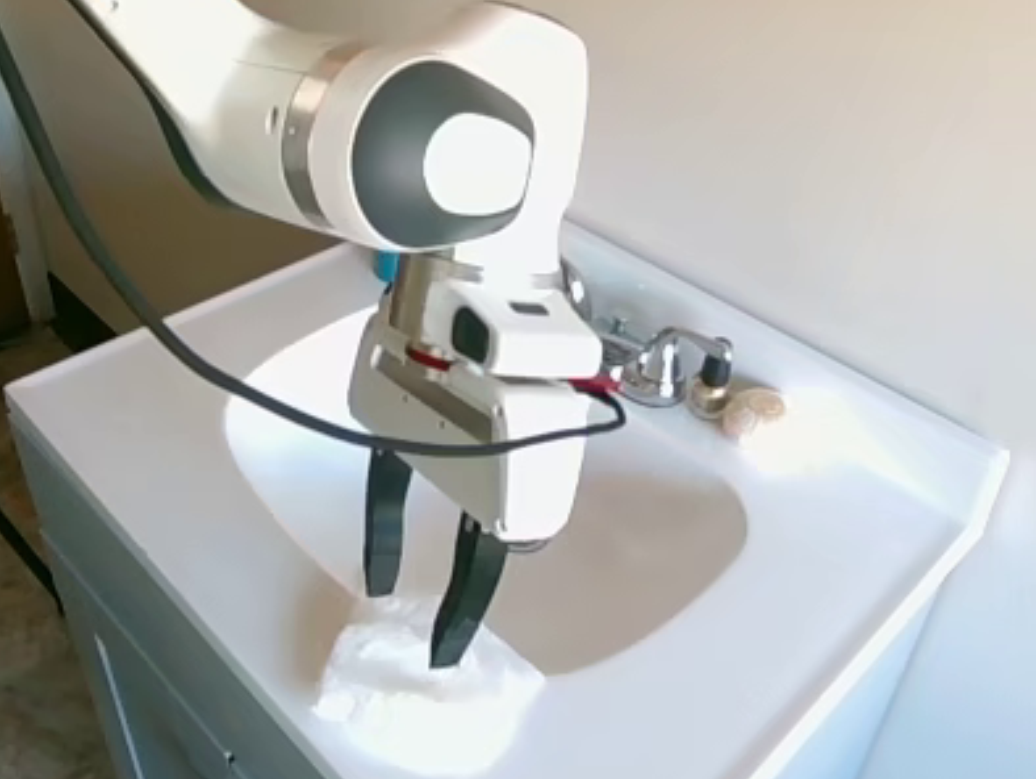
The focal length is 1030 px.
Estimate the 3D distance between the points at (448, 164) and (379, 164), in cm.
3.2
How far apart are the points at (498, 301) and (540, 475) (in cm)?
9.0
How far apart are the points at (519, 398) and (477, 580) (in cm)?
11.5
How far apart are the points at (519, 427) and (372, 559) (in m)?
0.191
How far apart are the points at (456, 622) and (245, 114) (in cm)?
28.4
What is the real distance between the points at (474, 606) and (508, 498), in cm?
9.4
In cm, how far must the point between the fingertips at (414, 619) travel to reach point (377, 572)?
4.2
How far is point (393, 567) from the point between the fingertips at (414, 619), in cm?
4.2
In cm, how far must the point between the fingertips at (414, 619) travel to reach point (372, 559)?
4.8
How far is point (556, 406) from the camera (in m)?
0.498
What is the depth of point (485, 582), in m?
0.545
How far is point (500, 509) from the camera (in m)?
0.492
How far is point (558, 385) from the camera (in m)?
0.511
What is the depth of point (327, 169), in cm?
44.3
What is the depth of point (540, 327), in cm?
50.9
